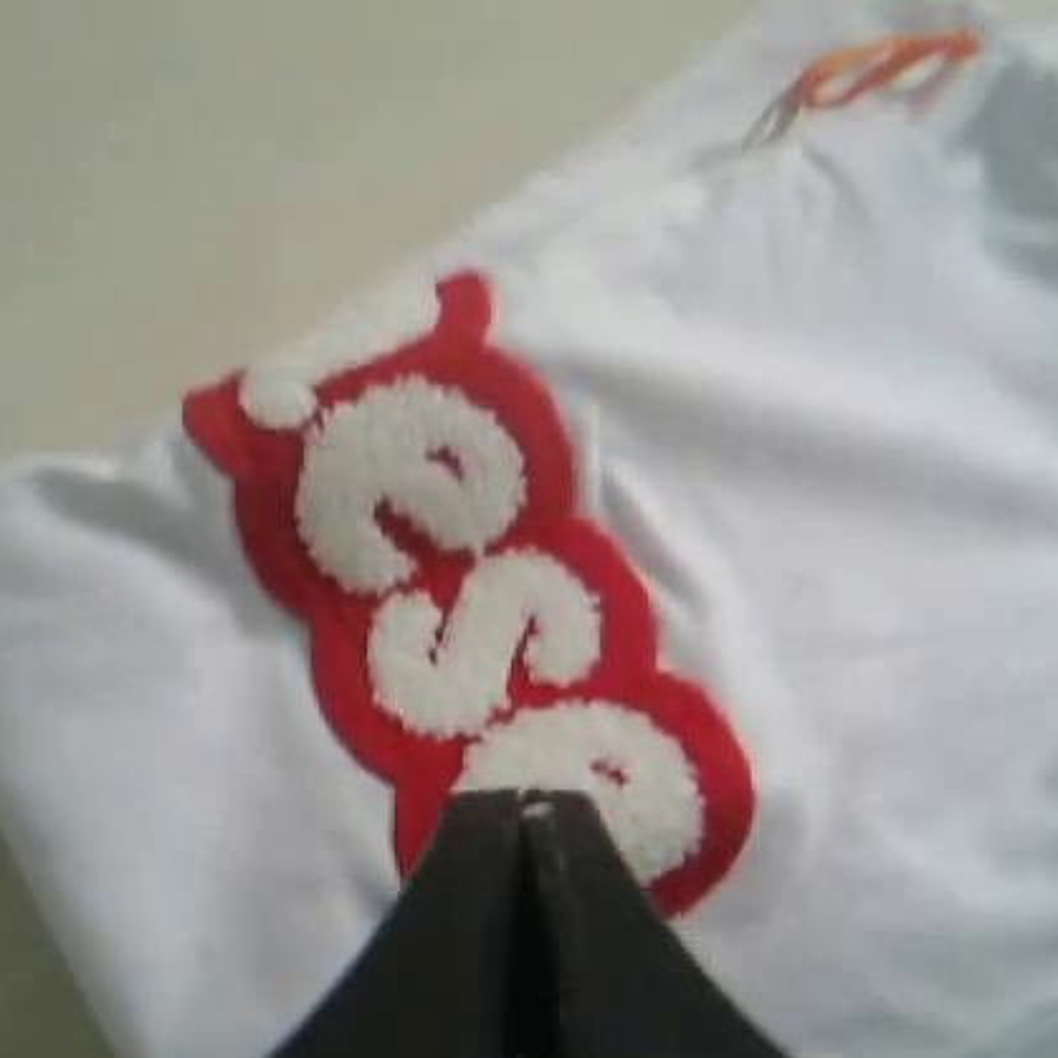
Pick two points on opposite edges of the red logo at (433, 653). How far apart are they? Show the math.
Real size ≈ 6.9 cm
Endpoints: (325, 708), (626, 558)
Size in pixels = √((626 - 325)² + (708 - 558)²) = 336 px
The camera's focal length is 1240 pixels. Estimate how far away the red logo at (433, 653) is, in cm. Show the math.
Depth = focal length × real size / size in pixels = 1240 × 6.9 / 336 = 25.5 cm
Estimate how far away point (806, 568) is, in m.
0.268
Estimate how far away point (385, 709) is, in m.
0.246
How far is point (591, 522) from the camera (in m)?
0.260
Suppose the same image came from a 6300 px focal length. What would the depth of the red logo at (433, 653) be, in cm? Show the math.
Depth = focal length × real size / size in pixels = 6300 × 6.9 / 336 = 129.4 cm
